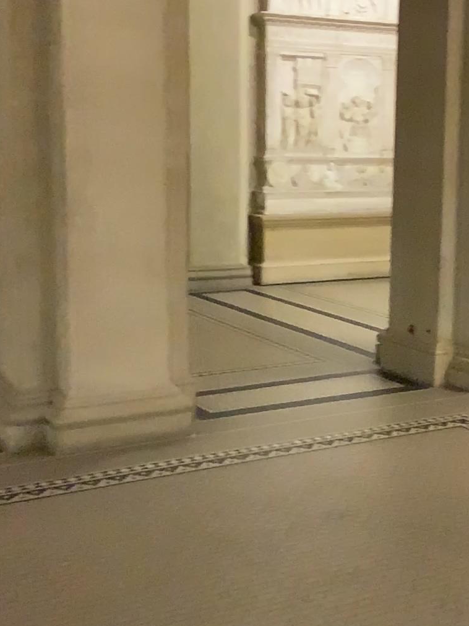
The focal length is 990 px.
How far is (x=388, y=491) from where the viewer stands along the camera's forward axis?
438 centimetres

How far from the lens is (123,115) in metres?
4.91

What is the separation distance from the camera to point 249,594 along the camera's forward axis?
341 centimetres

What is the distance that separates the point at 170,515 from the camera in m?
4.15

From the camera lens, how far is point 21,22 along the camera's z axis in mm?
4889

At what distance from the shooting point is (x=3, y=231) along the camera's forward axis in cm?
509

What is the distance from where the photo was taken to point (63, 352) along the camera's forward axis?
506 cm

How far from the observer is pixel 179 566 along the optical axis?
12.0 ft

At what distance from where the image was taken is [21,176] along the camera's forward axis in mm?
5017
